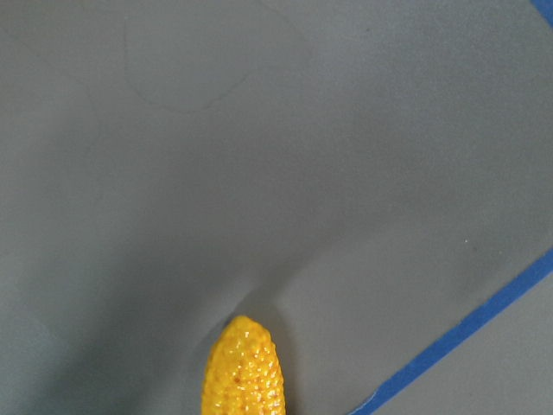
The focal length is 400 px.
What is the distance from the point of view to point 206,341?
21.1 cm

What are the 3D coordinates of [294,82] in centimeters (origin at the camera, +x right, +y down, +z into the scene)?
(0.8, -5.7, 18.5)

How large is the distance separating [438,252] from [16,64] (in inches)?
8.77

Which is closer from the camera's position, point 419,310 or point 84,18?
point 84,18

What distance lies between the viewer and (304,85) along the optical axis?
185 mm

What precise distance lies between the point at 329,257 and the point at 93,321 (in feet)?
0.423

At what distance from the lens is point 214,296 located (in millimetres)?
206

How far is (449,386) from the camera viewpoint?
211 mm

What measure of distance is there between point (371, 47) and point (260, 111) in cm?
5.8

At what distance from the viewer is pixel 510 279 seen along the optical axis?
0.655ft

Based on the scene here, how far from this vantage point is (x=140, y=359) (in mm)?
214

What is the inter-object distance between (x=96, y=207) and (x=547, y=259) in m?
0.226

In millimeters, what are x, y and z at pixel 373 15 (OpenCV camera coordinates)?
(44, -85, 179)

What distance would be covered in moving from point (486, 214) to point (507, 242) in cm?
1.8

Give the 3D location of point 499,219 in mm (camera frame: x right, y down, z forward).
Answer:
(109, 6, 194)

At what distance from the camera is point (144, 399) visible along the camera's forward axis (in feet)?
0.717

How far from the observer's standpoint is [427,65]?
182 mm

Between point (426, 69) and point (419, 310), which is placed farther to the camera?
point (419, 310)

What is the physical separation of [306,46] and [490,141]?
0.319 ft

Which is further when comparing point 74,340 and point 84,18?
point 74,340

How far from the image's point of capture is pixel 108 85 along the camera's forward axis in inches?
7.41
